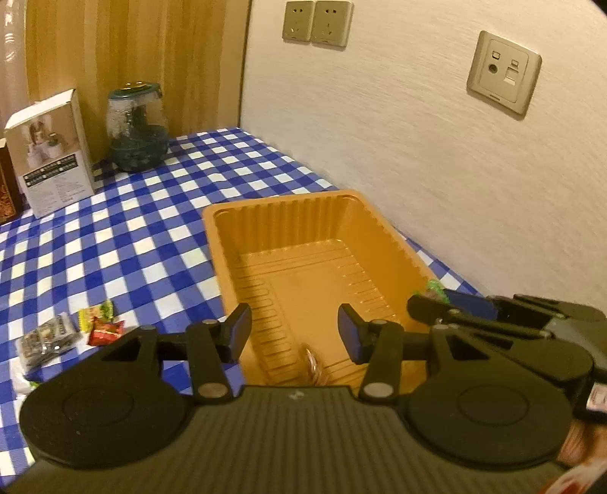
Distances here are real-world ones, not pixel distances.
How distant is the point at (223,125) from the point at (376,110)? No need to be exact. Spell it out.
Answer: Forty-three centimetres
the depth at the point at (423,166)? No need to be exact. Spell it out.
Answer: Thirty-seven centimetres
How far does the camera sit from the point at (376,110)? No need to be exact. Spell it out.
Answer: Thirty-nine centimetres
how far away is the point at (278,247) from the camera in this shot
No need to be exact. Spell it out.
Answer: Thirty-seven centimetres
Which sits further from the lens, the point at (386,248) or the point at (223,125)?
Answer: The point at (223,125)
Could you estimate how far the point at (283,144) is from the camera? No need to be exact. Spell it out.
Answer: Fifty-nine centimetres
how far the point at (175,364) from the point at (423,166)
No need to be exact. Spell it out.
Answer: Forty centimetres
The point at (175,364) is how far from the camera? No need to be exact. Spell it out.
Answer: Twenty-four centimetres
